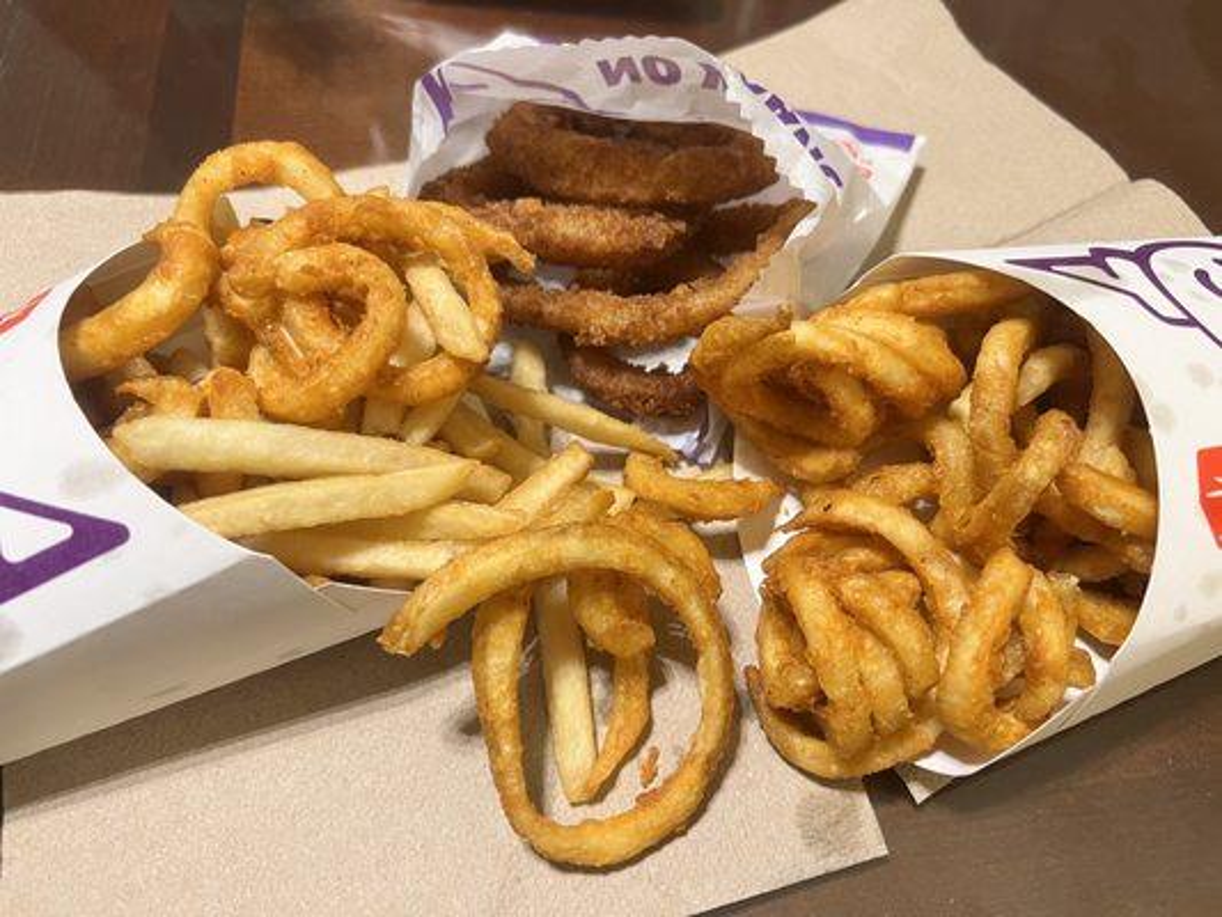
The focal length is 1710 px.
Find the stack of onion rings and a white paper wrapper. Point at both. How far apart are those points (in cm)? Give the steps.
Stack of onion rings: at (624, 237), depth ~ 44.9 cm
White paper wrapper: at (679, 95), depth ~ 46.0 cm
Offset in the image plane ~ 4.2 cm
Depth offset = 46.0 - 44.9 = 1.1 cm
Distance = sqrt(offset in the image plane**2 + depth offset**2) = sqrt(4.2**2 + 1.1**2) = 4.3 cm
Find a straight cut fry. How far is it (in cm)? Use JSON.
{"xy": [285, 450], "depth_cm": 37.4}
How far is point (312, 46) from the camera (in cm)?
58.9
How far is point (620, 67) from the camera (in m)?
0.455
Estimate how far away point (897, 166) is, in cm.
51.6
